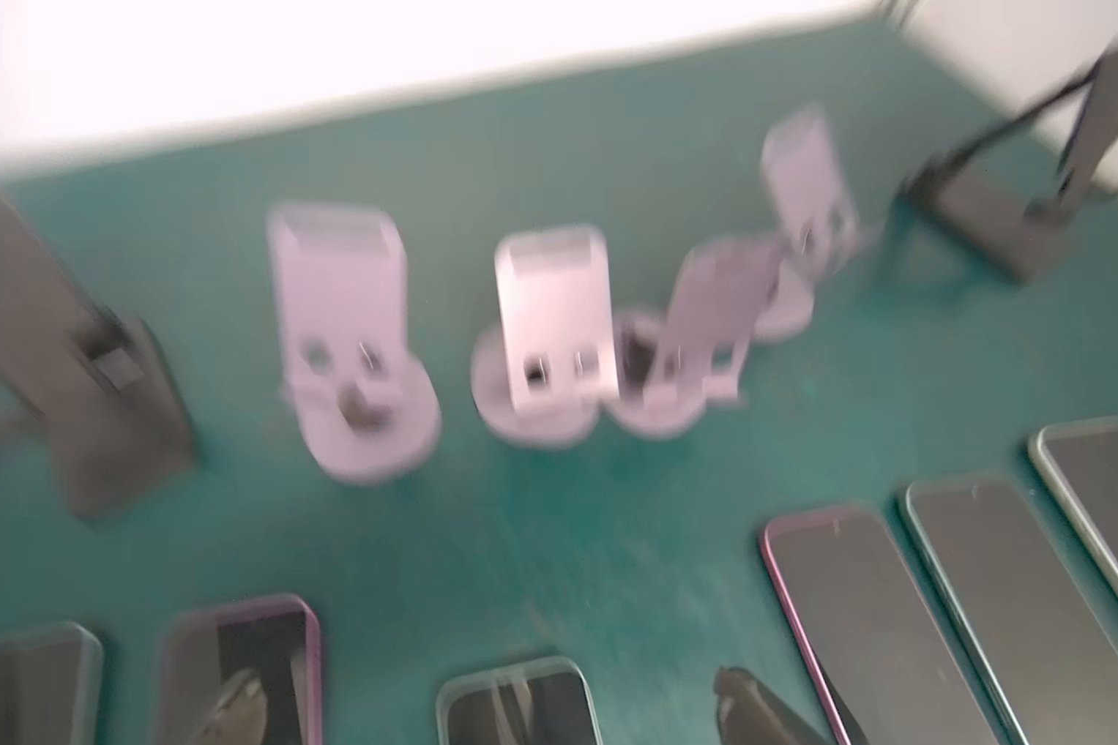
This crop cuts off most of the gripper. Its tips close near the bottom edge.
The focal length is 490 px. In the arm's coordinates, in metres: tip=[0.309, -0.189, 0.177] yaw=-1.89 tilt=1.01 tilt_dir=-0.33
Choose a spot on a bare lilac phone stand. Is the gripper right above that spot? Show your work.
Bare lilac phone stand: pixel (352, 342)
Going straight down, the gripper lands at: (476, 729)
Error right in the image ~ -0.061 m
Error up in the image ~ 0.153 m
Image right, in the arm's axes = (cos(yaw), sin(yaw)) = (cos(-1.89), sin(-1.89)) = (-0.314, -0.949)
Image up, in the arm's axes = (-sin(yaw), cos(yaw)) = (0.949, -0.314)
Move = error right * image right + error up * image up = -0.061 * (-0.314, -0.949) + 0.153 * (0.949, -0.314) = (0.164, 0.010) m
New position = tip + move = (0.309, -0.189) + (0.164, 0.010) = (0.473, -0.179) m
Length of the move = sqrt(0.164**2 + 0.010**2) = 0.164 m
Lined up (within 0.02 m)? 0.164 >= 0.02, so no
